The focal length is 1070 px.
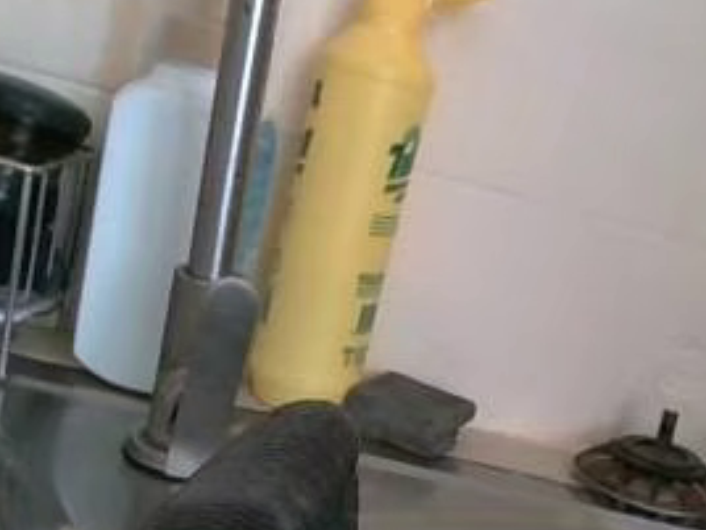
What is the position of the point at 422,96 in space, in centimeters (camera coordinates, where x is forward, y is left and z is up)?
(46.3, -3.1, 7.2)

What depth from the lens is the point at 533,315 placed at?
51.2 cm

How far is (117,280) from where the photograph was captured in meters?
0.454

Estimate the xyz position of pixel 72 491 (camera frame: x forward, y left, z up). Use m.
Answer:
(0.376, 0.095, -0.078)

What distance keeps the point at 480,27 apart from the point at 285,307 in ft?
0.507

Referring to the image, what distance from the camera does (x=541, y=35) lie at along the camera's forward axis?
1.613 ft

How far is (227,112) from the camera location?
386 millimetres

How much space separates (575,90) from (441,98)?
2.47 inches

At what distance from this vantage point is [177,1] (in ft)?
1.643

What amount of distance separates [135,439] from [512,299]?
195mm

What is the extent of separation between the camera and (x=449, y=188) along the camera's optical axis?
0.504 m

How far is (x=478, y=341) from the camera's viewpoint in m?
0.515

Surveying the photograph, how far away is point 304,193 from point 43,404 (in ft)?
0.444

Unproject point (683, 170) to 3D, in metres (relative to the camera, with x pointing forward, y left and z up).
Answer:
(0.498, -0.158, 0.046)

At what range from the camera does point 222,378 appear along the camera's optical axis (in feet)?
1.182

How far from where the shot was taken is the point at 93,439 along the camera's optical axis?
416 mm

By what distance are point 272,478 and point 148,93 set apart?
0.384 meters

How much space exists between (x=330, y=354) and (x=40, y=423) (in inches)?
4.78
